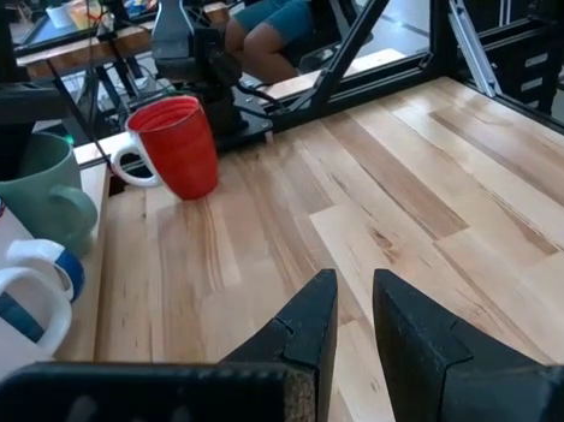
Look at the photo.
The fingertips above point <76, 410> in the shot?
Yes.
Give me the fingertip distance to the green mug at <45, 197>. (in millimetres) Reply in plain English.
That's about 307 millimetres.
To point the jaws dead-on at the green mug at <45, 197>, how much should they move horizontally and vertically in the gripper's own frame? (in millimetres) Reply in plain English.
You'd move 233 millimetres left and 33 millimetres down.
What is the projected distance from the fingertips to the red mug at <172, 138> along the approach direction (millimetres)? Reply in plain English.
333 millimetres along the approach axis.
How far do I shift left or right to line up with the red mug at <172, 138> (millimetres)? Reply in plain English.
Maybe 177 millimetres left.
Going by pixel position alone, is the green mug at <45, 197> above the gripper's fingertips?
Yes.
